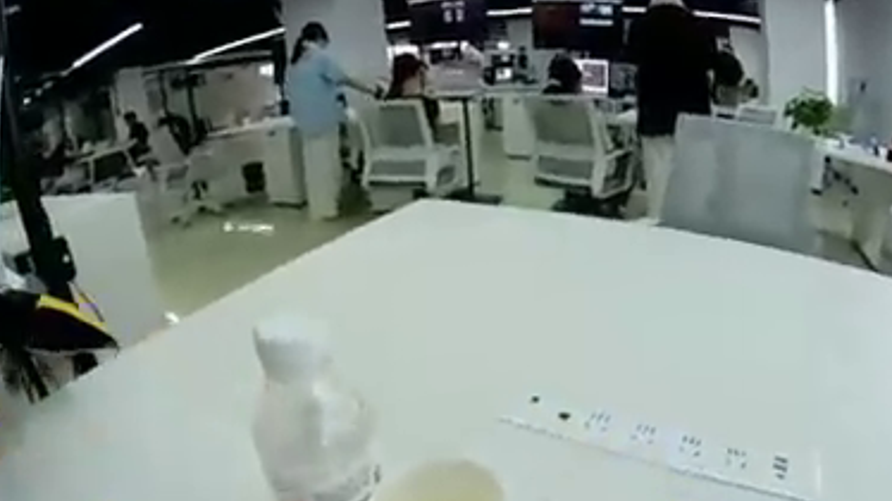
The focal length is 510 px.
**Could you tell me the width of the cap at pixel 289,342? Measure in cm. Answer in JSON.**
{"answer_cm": 3}

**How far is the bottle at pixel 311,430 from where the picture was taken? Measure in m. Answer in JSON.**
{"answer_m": 0.22}

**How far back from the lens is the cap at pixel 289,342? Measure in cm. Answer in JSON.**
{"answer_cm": 21}

